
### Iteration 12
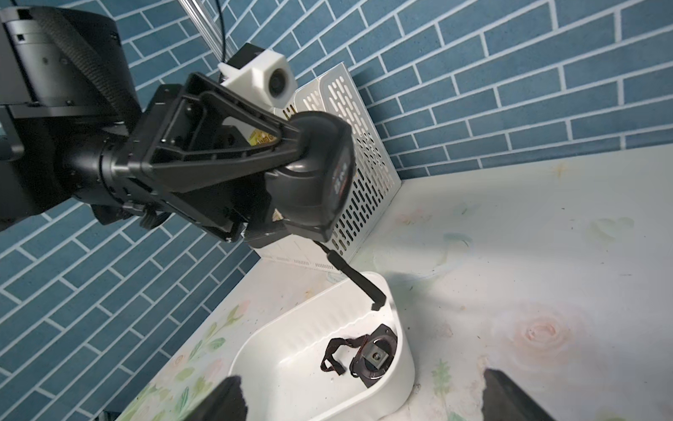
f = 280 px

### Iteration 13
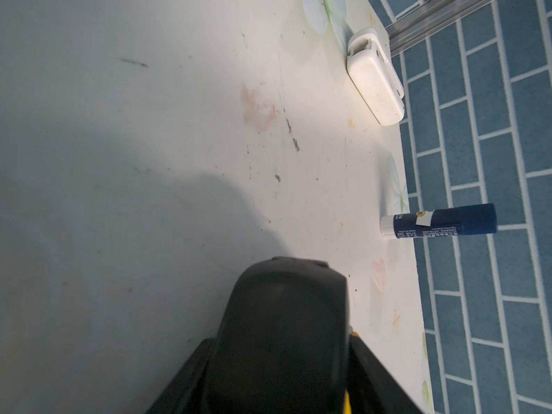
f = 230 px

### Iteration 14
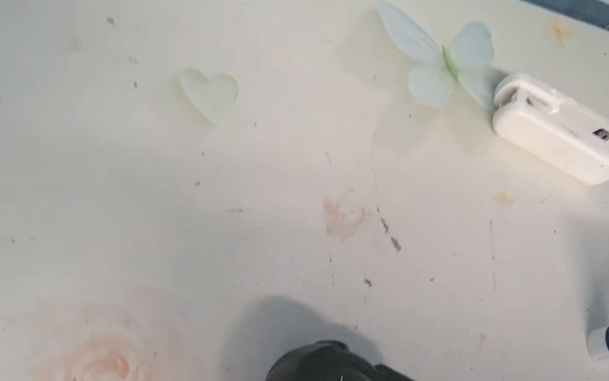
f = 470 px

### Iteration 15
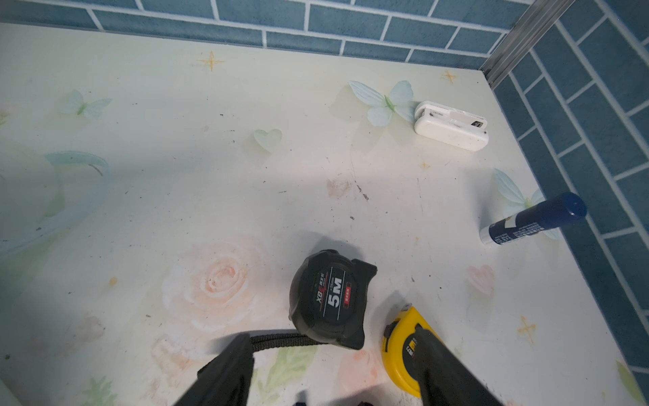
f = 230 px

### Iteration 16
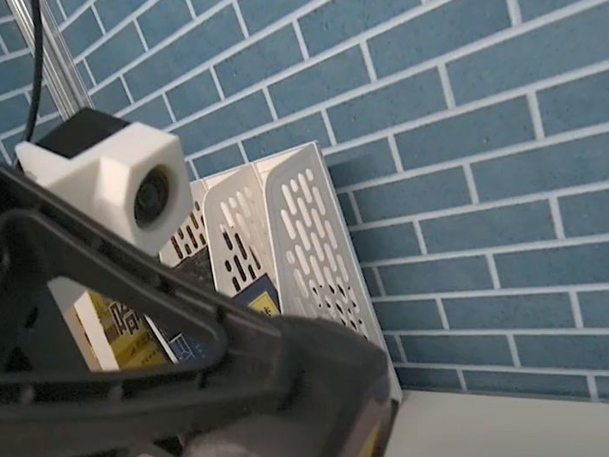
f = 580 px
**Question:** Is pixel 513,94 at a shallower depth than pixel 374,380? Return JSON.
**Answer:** {"result": false}

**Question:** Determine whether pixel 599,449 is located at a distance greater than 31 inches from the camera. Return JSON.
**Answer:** {"result": false}

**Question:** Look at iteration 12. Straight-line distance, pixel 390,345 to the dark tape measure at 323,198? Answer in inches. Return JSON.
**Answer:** {"result_in": 9.1}

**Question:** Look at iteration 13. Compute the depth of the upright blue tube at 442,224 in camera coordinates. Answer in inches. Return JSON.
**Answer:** {"result_in": 8.8}

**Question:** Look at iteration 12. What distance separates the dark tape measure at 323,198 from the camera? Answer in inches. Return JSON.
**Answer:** {"result_in": 6.5}

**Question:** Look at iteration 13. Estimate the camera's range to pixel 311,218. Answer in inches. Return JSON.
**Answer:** {"result_in": 6.5}

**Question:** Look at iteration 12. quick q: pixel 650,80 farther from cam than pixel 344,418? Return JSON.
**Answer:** {"result": true}

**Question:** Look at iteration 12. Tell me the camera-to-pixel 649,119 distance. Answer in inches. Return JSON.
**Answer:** {"result_in": 14.7}

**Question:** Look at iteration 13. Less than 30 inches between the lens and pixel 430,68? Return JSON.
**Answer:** {"result": true}

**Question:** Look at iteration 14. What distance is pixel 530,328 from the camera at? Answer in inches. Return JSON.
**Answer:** {"result_in": 11.6}

